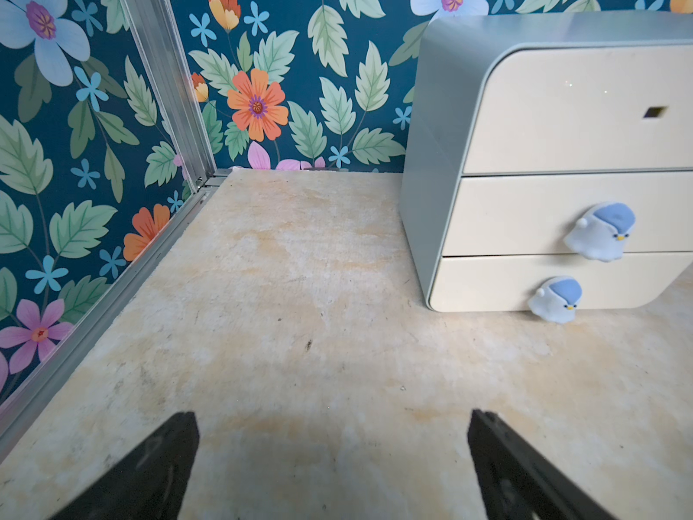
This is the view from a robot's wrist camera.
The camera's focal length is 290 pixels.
sideways and vertical correction to aim the gripper at the plain white plastic storage box seen at <569, 112>? Answer in a sentence. You point straight at the plain white plastic storage box seen at <569, 112> after moving 103 millimeters right and 85 millimeters up.
Moving forward 130 millimeters along where it's aimed, does the hand stay short of the plain white plastic storage box seen at <569, 112>? Yes or no? no
